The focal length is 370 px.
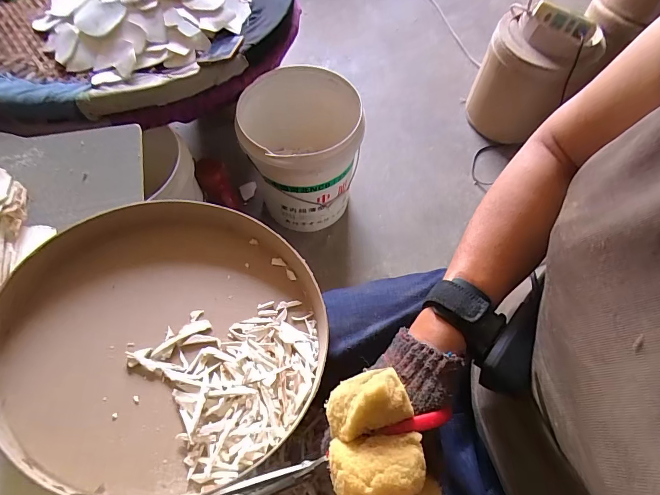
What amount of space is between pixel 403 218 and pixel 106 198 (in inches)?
30.05

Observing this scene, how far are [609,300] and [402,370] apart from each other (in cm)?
14.0

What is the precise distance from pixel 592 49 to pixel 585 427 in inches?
41.57

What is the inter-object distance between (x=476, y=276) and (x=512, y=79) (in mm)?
897

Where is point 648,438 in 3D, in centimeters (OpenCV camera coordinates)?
(13.7, 8.2, 15.9)

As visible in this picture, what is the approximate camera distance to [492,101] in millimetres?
1033

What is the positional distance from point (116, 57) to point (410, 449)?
3.137ft

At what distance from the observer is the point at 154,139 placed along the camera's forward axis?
78.5 centimetres

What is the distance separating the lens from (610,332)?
184mm

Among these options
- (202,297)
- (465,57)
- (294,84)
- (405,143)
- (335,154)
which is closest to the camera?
(202,297)

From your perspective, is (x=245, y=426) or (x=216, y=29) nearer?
(x=245, y=426)

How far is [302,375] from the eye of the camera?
400mm

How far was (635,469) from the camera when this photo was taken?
0.160 m

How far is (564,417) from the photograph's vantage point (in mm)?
206

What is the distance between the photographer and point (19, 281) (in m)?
0.346

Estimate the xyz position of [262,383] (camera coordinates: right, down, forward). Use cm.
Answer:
(-6.8, 13.8, 37.5)

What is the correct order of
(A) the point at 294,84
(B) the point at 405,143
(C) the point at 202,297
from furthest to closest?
(B) the point at 405,143 > (A) the point at 294,84 > (C) the point at 202,297

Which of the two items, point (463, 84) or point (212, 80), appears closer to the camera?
point (212, 80)

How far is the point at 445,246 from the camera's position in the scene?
3.277 feet

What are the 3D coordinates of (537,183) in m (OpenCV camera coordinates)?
(0.165, -0.050, 0.294)

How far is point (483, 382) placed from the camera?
0.953ft

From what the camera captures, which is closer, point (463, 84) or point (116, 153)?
point (116, 153)

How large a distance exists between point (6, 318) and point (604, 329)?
448mm
